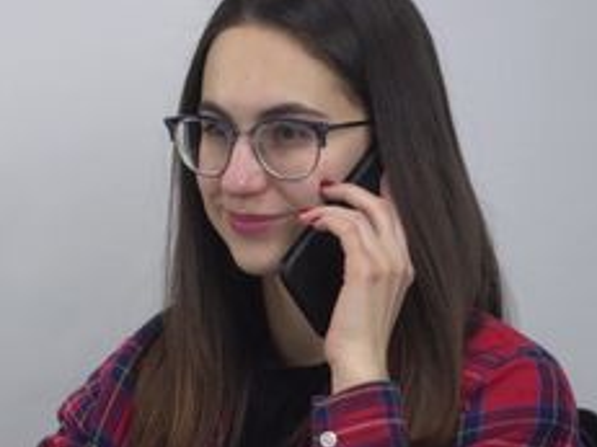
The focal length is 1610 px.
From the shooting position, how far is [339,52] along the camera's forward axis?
1.69 meters

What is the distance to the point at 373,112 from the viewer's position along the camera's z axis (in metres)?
1.69

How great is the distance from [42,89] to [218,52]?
713 mm

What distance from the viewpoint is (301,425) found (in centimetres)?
169

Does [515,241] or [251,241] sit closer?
[251,241]

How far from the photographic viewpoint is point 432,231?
1.67m

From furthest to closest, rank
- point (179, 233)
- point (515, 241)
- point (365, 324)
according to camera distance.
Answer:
1. point (515, 241)
2. point (179, 233)
3. point (365, 324)

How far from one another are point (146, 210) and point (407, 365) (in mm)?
810

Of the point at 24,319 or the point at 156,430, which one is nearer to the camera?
the point at 156,430

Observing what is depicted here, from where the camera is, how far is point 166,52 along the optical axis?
2.34 m

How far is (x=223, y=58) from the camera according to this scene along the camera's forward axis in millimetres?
1733

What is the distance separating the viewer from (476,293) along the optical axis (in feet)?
5.59

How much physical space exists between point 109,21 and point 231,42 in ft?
2.22

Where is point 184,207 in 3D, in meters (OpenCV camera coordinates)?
(-0.13, -0.02, 1.82)

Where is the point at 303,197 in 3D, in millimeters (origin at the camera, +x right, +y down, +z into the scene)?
(5, -27, 1671)

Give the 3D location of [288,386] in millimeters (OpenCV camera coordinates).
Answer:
(-11, 177, 1747)

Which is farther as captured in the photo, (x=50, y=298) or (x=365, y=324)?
(x=50, y=298)

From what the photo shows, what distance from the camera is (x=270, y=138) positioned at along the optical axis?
168 centimetres

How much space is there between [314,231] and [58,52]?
0.87 metres

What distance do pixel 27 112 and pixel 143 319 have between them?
36 cm

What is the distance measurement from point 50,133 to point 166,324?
664 millimetres

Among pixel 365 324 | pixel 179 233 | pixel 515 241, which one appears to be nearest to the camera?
pixel 365 324

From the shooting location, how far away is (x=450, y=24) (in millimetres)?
2200
